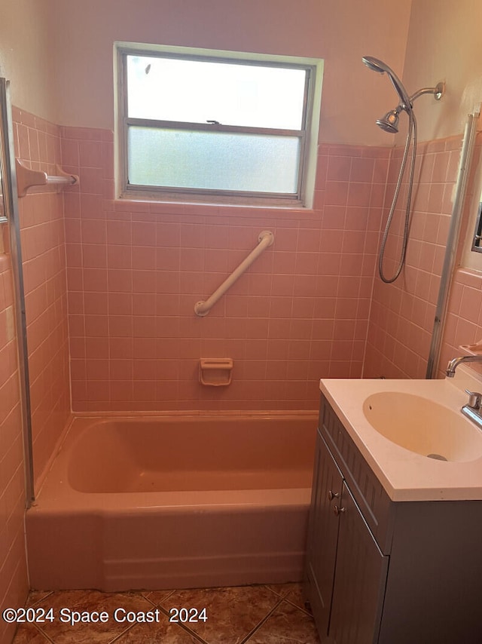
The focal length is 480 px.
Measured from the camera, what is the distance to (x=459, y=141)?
5.67ft

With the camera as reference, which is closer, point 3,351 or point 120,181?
point 3,351

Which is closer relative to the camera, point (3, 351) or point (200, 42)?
point (3, 351)

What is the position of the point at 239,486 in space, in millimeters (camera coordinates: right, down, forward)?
(-6, 828, 2416)

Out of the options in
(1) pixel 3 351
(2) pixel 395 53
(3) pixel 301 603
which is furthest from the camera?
(2) pixel 395 53

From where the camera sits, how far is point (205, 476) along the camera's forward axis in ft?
8.09

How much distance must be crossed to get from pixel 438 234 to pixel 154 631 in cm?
178

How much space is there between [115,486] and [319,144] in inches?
74.1

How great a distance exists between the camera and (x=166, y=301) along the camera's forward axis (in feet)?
7.73

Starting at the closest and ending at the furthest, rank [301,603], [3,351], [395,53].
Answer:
[3,351] → [301,603] → [395,53]

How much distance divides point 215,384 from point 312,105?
1.45 meters

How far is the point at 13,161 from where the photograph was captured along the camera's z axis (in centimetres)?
149

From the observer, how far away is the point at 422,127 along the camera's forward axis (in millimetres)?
2000

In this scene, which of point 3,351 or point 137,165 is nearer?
point 3,351

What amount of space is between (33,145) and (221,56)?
98 centimetres

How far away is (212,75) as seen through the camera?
2.25 meters

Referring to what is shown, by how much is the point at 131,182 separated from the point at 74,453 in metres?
1.29

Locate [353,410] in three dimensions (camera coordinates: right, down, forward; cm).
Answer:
(33, 26, 142)

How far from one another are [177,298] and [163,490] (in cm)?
95

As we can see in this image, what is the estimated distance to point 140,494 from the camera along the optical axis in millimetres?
1883

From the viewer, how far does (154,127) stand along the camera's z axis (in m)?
2.27

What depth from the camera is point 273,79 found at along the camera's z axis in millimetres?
2295

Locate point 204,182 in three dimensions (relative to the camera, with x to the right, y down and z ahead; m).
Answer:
(-0.18, -0.68, 2.36)
